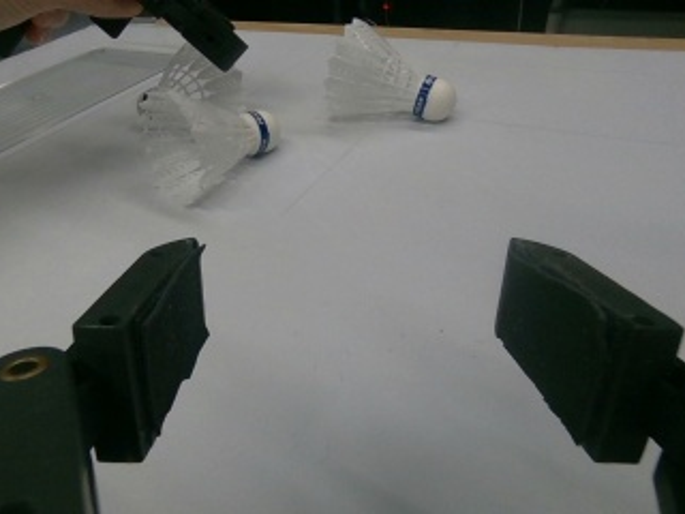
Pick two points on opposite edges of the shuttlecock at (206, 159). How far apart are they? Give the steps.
Real size ≈ 5.5 cm
Edges: (198, 199), (219, 107)
Size in pixels = √((219 − 198)² + (199 − 107)²) = 94 px
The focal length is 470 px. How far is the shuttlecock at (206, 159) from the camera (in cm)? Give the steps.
Distance from the camera = focal length × real size / size in pixels = 470 × 5.5 / 94 = 27.5 cm
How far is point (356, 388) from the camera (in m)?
0.158
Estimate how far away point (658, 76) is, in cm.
32.1
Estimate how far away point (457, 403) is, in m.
0.150
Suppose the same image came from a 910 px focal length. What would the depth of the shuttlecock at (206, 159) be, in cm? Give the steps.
Distance from the camera = focal length × real size / size in pixels = 910 × 5.5 / 94 = 53.2 cm
